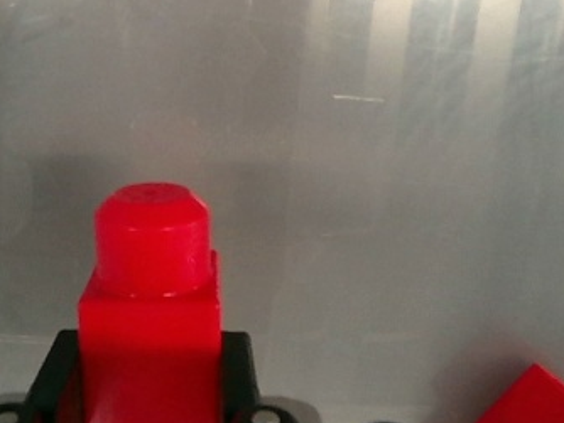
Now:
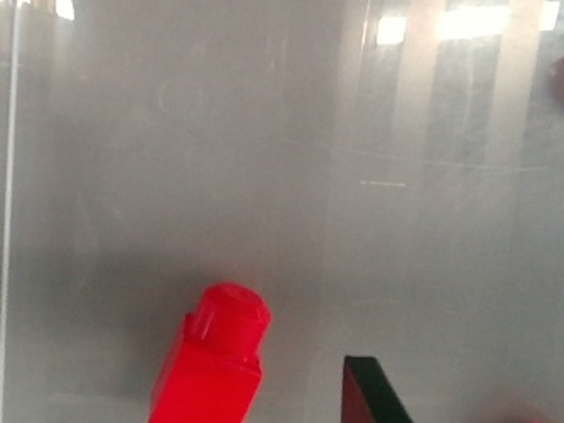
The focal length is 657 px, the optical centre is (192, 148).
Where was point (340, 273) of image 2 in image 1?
[314, 187]
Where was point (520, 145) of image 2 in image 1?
[539, 29]
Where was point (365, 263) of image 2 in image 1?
[345, 175]
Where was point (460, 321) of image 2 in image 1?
[455, 244]
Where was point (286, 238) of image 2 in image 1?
[248, 143]
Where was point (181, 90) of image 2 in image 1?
out of view
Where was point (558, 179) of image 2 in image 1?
out of view
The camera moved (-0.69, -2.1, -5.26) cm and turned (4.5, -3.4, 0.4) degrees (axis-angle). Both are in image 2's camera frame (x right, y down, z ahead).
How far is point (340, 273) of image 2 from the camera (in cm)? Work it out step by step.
Same point in image 1: (314, 187)
Lens distortion: small
Corrected for the turn = (314, 187) rotated by (-4.5, 3.4, -0.4) degrees = (356, 239)
Parallax in y = 239 - 273 = -34 px
Pixels from centre = 239 - 148 = 91 px
Depth = (focal length * move down - pixels from centre * move ahead) / parallax = (657 * (-2.1) - 91 * (-5.26)) / (-34) = (-1379.7 - (-478.66)) / (-34) = -901.04 / (-34) = 26.5 cm
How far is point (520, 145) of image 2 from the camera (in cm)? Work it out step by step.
Same point in image 1: (539, 29)
Lens distortion: small
Corrected for the turn = (539, 29) rotated by (-4.5, 3.4, -0.4) degrees = (585, 76)
Parallax in y = 76 - 145 = -69 px
Pixels from centre = 76 - 148 = -72 px
Depth = (focal length * move down - pixels from centre * move ahead) / parallax = (657 * (-2.1) - (-72) * (-5.26)) / (-69) = (-1379.7 - 378.72) / (-69) = -1758.42 / (-69) = 25.5 cm
